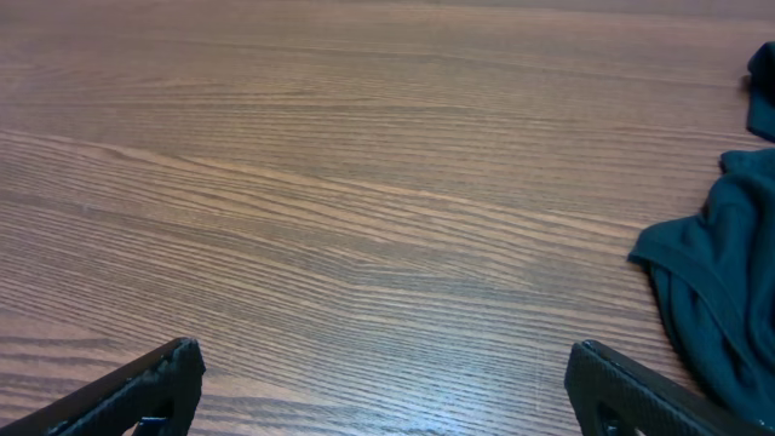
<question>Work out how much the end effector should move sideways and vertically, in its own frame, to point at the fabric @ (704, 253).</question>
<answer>It's 203 millimeters to the right and 53 millimeters down.</answer>
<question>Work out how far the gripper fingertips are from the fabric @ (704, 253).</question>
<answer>254 millimeters, roughly.</answer>
